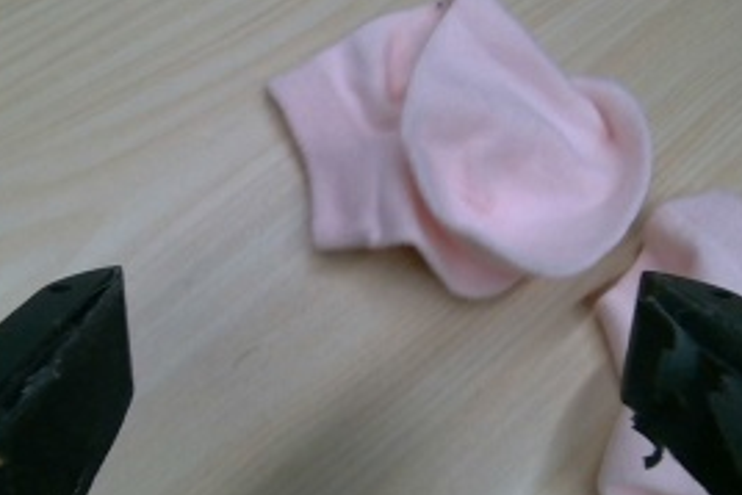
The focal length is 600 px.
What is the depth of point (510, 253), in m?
0.151
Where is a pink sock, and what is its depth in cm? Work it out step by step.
Pixel: (477, 156)
Endpoints: (311, 189), (630, 97)
Apparent span = sqrt((630 - 311)^2 + (189 - 97)^2) = 332 px
True span: about 9.9 cm
Depth = focal length * true span / apparent span = 600 * 9.9 / 332 = 17.9 cm
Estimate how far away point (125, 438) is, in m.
0.149
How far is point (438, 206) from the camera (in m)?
0.160
